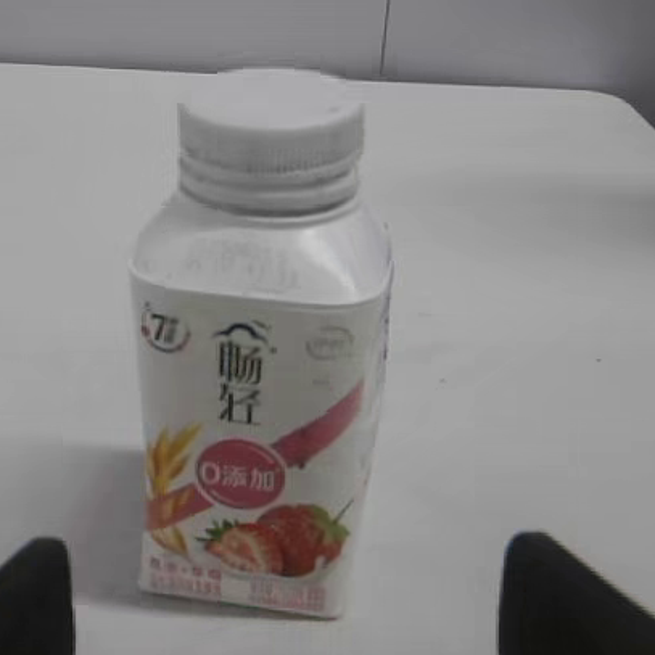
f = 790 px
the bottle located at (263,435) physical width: 56 mm
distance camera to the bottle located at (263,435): 170 mm
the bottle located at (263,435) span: 127 mm
